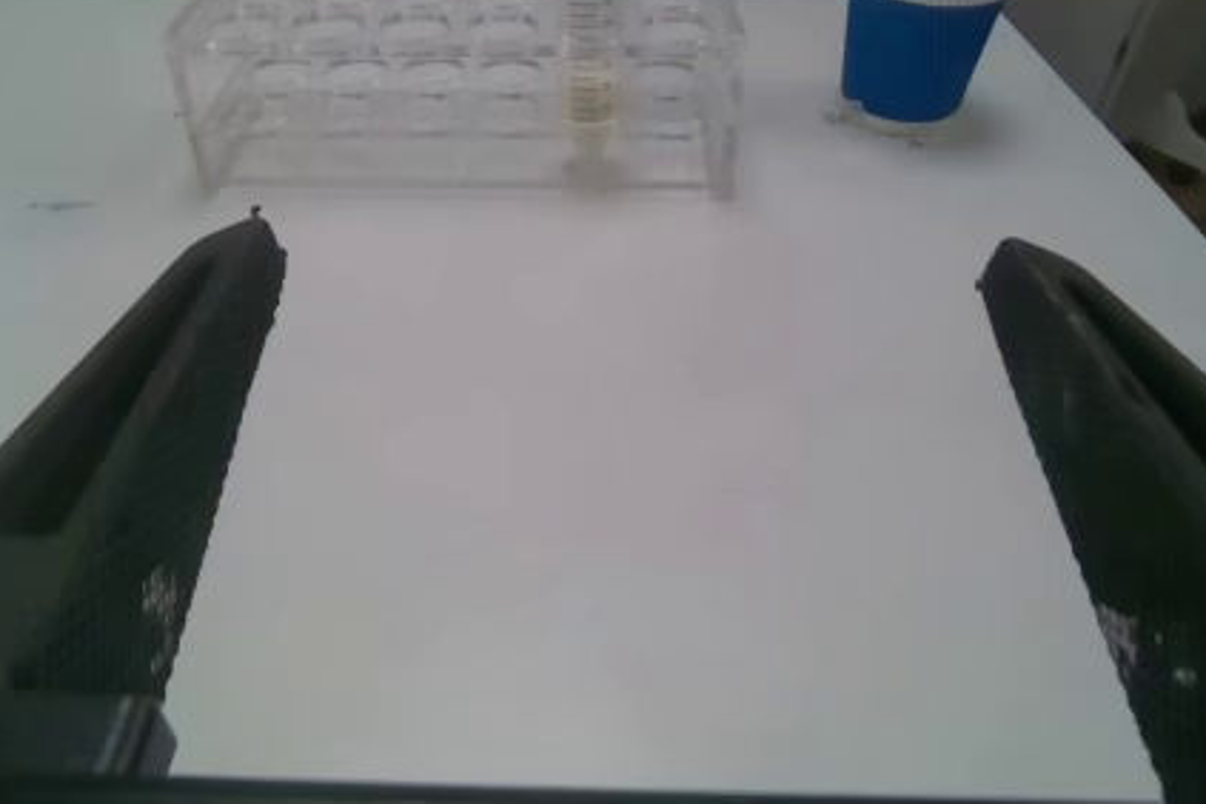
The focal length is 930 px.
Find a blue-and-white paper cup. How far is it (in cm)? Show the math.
Pixel: (919, 72)
Edge pixels: (847, 12), (992, 22)
Apparent span = sqrt((992 - 847)^2 + (22 - 12)^2) = 145 px
True span ≈ 6.4 cm
Distance from the camera = focal length * true span / apparent span = 930 * 6.4 / 145 = 41.0 cm
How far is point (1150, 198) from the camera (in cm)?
41.4
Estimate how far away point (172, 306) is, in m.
0.103
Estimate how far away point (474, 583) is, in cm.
26.6
